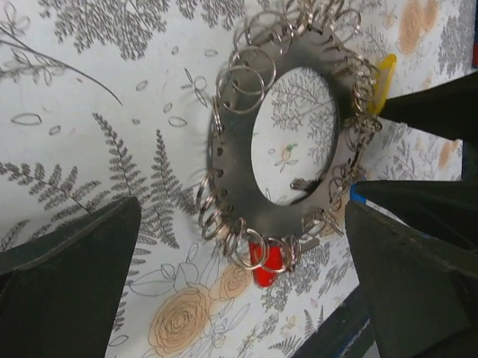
Pulling a blind down over this picture from the top, which disappears first: the yellow tag seen at (383, 80) or the red tag seen at (271, 263)?
Answer: the yellow tag
If a cursor moved straight across the picture from left to right, would it pass the yellow tag seen at (383, 80) before the red tag seen at (271, 263)?
Answer: no
If the arm must grab whichever item is horizontally nearer the left edge of the image, which does it take, the red tag seen at (271, 263) or the yellow tag seen at (383, 80)?
Answer: the red tag
